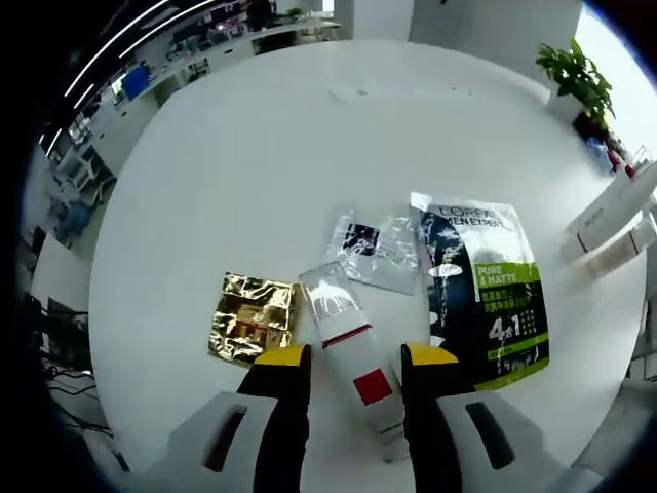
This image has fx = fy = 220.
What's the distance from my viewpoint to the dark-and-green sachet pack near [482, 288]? 13.7 cm
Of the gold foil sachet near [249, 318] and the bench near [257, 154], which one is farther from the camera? the bench
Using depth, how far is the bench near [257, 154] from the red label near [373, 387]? 22.7 cm
